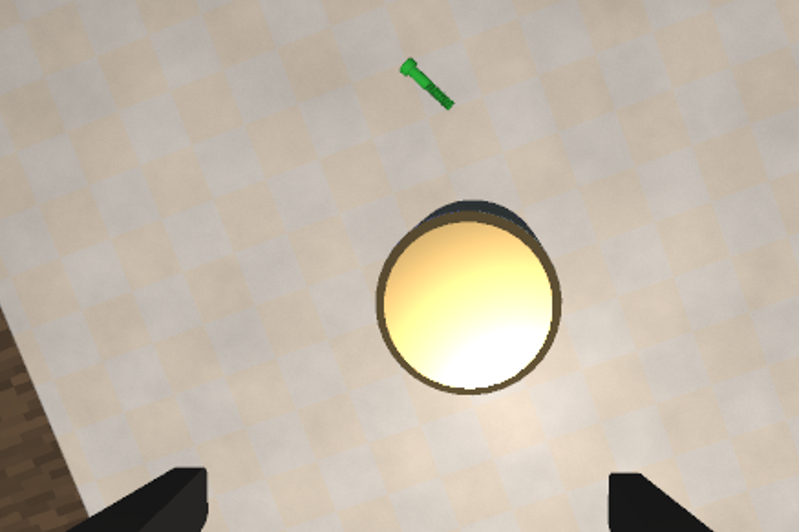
The straight-line distance between the gripper tips and the can is 15.0 cm.
The straight-line distance between the gripper tips and the bolt is 27.5 cm.
The straight-line distance between the gripper tips and the spot at pixel (794, 353) is 31.5 cm.
